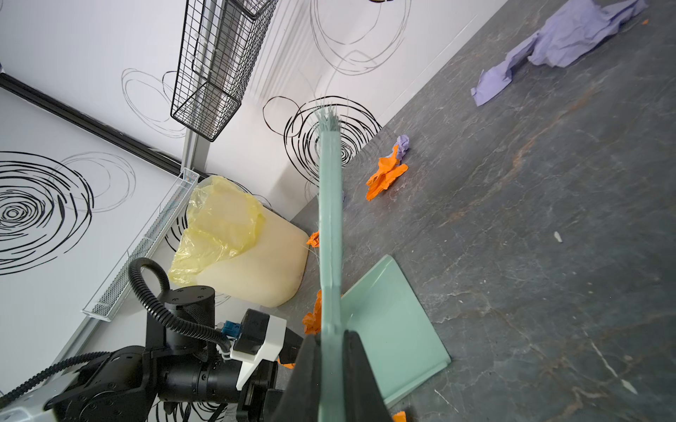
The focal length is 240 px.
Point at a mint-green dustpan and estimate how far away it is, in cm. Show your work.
Position in the image: (381, 309)
Edges: (360, 278), (419, 384)
Apparent span = sqrt((419 - 360)^2 + (384 - 278)^2) = 121 px
True span ≈ 15.4 cm
Depth = focal length * true span / apparent span = 240 * 15.4 / 121 = 30.5 cm
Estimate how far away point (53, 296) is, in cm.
59.4
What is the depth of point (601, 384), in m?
0.133
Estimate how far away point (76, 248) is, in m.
0.649
